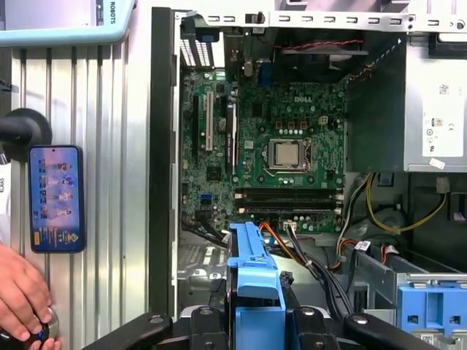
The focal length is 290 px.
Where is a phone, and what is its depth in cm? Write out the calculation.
Location: (55, 165)
Endpoints: (54, 145), (58, 252)
Span in pixels = sqrt((58 - 54)^2 + (252 - 145)^2) = 107 px
Physical span ≈ 16.5 cm
Depth = focal length * physical span / span in pixels = 290 * 16.5 / 107 = 44.7 cm
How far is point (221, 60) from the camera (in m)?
0.406
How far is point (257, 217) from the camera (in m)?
0.420
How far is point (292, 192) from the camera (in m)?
0.432
